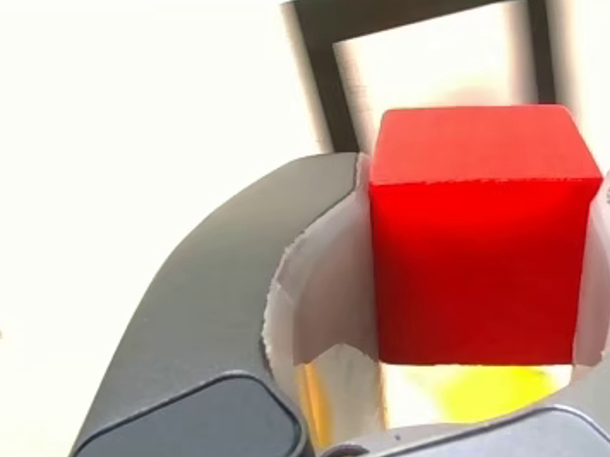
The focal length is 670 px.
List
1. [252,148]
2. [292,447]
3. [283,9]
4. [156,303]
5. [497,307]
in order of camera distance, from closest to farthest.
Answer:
1. [292,447]
2. [156,303]
3. [497,307]
4. [283,9]
5. [252,148]

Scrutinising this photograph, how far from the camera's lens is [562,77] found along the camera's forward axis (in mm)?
246

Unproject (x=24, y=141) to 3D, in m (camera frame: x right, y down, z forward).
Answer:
(-0.106, -0.033, 0.265)

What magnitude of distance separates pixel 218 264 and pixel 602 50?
20.5 centimetres

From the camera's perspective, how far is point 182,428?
71 millimetres

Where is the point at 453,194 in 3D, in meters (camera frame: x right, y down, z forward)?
(0.024, -0.006, 0.107)

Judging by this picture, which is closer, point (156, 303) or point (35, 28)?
point (156, 303)

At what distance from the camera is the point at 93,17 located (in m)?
0.24

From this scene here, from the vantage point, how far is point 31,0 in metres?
0.24

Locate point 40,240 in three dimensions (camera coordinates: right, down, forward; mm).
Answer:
(-108, 5, 286)

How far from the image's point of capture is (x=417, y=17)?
0.780 feet

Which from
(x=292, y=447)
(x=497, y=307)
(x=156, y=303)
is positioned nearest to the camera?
(x=292, y=447)

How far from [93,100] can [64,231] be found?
2.36 inches

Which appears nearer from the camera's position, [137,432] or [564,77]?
[137,432]

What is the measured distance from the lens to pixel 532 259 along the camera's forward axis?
11.0 centimetres

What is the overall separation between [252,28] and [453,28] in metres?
0.07

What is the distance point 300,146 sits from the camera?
26.3 cm

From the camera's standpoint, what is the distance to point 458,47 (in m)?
0.24

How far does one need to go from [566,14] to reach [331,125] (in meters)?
0.10

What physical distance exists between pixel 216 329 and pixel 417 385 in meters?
0.26

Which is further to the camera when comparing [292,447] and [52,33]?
[52,33]

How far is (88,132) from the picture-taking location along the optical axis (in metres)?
0.26

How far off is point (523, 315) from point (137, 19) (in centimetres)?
18.3
